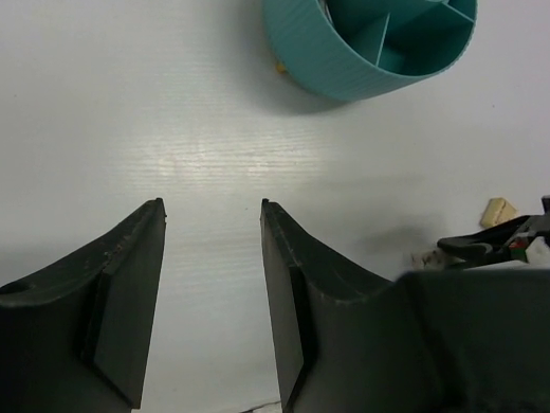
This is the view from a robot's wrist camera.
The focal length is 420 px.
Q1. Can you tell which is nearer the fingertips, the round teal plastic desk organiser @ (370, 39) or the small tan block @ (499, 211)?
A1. round teal plastic desk organiser

